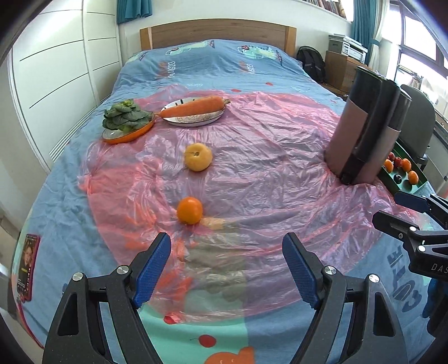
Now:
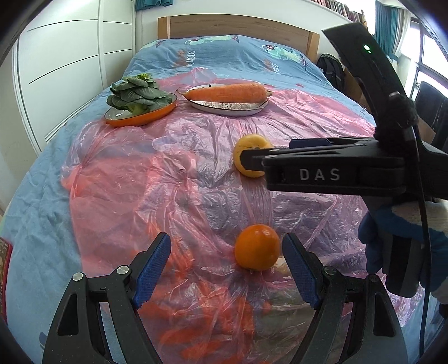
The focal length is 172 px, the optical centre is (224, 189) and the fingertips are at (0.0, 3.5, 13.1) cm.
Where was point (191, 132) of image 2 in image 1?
[161, 145]
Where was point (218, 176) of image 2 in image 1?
[175, 173]
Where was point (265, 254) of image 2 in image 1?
[190, 213]
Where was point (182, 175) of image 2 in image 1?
[154, 174]
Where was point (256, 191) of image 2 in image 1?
[196, 179]
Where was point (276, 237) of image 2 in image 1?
[198, 203]
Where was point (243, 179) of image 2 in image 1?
[190, 173]
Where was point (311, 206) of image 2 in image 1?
[232, 186]
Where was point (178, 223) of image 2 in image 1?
[149, 200]
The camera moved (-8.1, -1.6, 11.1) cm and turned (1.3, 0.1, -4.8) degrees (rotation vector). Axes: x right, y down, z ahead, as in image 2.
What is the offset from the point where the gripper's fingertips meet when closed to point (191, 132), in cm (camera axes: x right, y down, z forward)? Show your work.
Same point in image 1: (161, 145)
Lens distortion: too large to triangulate
Estimated depth: about 24.3 cm
Right of the camera: about -4.9 cm
Down from the camera: about -8.5 cm
Offset = (right, down, depth) - fingertips = (-4.9, -8.5, 24.3) - (0.0, 3.5, 13.1) = (-4.9, -12.0, 11.2) cm
Would closing now pinch that exact spot? no
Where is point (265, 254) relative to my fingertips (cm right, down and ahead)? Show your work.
Same point in image 1: (190, 213)
Lens distortion: too large to triangulate
Estimated depth: about 11.9 cm
Right of the camera: about 3.0 cm
Down from the camera: about 4.8 cm
Offset = (right, down, depth) - fingertips = (3.0, 4.8, 11.9) - (0.0, 3.5, 13.1) = (3.0, 1.3, -1.2) cm
Would closing now pinch that exact spot? maybe
